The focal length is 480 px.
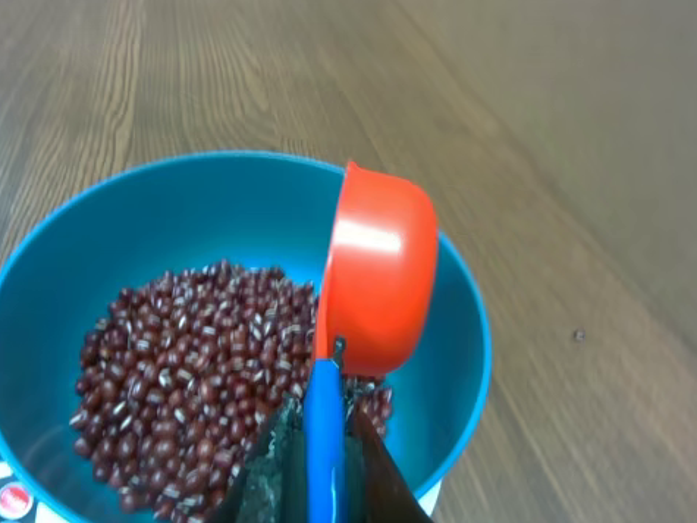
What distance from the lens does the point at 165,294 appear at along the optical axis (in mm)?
211

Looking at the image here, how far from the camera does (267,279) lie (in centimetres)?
23.5

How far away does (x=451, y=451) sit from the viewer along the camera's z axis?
135 millimetres

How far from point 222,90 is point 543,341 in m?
0.368

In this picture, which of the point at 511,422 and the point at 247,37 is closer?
the point at 511,422

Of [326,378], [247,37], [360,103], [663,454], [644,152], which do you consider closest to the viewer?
[326,378]

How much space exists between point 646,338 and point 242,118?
37.0 centimetres

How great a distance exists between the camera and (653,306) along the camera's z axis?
1.176 feet

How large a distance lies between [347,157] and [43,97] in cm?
27.0

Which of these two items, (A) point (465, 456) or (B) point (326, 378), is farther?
(A) point (465, 456)

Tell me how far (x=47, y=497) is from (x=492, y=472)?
0.204m

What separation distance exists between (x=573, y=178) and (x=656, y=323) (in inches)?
5.86

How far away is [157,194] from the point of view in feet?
0.674

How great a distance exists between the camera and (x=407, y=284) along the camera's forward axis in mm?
120

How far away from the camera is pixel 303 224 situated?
23.5 cm

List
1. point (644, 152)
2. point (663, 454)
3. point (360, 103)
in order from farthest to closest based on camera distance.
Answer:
point (360, 103)
point (644, 152)
point (663, 454)

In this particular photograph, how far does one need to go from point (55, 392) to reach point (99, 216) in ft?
0.225

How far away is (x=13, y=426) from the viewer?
128 mm

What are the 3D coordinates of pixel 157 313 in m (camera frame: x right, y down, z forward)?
(-0.083, 0.023, 0.204)

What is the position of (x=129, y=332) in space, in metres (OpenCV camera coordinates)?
(-0.091, 0.030, 0.195)

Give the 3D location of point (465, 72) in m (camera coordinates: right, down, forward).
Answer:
(0.143, -0.231, 0.585)

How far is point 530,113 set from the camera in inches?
18.93

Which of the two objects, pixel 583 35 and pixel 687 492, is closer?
pixel 687 492
